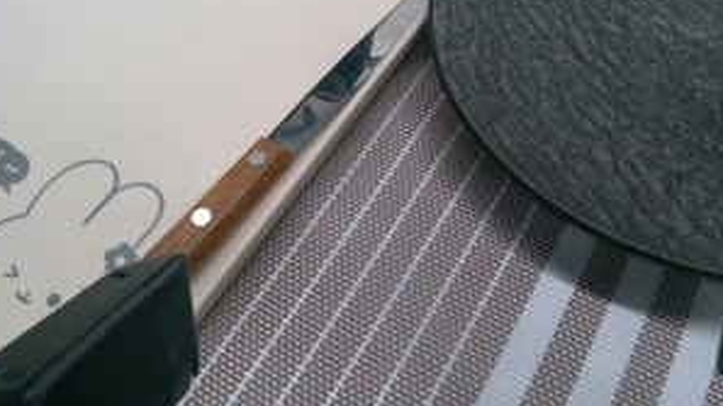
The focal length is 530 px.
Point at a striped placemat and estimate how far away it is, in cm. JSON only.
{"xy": [458, 380], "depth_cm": 15.6}
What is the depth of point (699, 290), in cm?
16.4
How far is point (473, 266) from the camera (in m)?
0.171
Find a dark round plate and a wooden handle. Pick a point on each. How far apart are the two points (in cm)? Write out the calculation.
Dark round plate: at (685, 81), depth: about 18.7 cm
Wooden handle: at (230, 200), depth: about 17.3 cm
Difference across the image: about 16.3 cm
Depth difference = 18.7 - 17.3 = 1.4 cm
Straight-line distance = sqrt(difference across the image^2 + depth difference^2) = sqrt(16.3^2 + 1.4^2) = 16.4 cm
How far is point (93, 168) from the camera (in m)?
0.194
